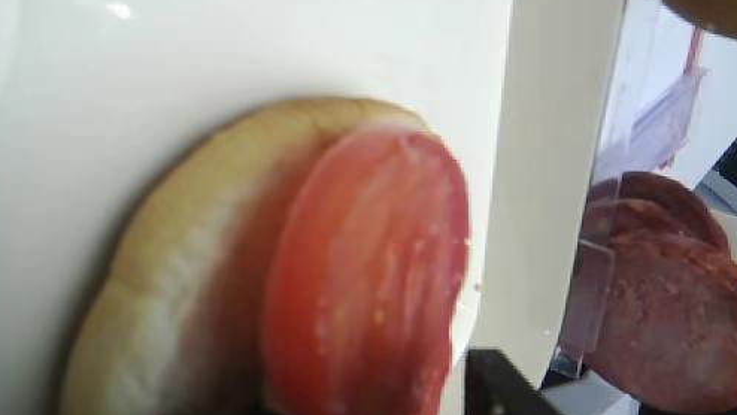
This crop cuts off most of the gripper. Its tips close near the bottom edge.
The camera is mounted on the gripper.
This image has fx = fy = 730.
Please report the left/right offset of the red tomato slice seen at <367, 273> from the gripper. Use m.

left by 0.005 meters

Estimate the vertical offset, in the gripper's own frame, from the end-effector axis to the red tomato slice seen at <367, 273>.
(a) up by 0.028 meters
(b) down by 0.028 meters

(a)

